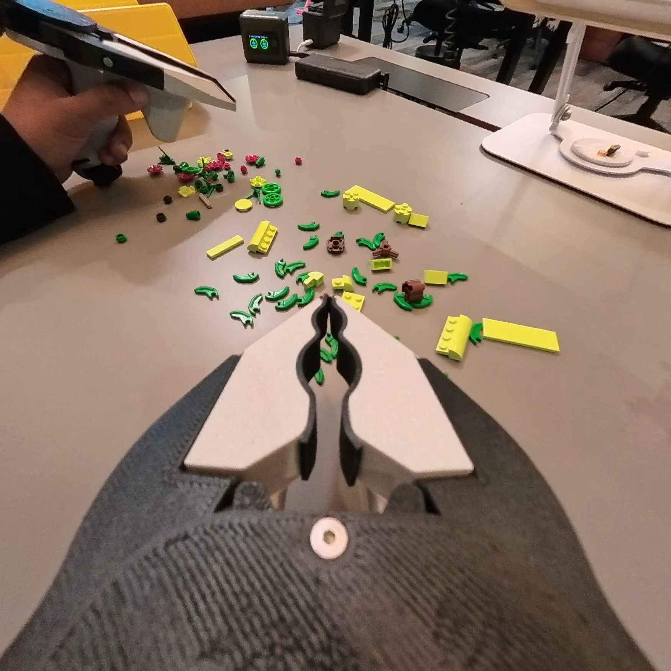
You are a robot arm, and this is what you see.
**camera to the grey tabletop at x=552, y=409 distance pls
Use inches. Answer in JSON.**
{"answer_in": 7.4}

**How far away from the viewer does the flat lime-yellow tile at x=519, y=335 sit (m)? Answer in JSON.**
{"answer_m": 0.213}

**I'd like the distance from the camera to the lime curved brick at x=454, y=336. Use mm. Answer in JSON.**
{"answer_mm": 206}

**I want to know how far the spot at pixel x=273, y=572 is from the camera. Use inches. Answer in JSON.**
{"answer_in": 1.9}

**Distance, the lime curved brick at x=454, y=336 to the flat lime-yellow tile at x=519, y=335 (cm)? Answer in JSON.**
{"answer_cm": 4.8}

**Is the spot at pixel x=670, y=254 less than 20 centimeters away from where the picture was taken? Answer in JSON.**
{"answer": false}

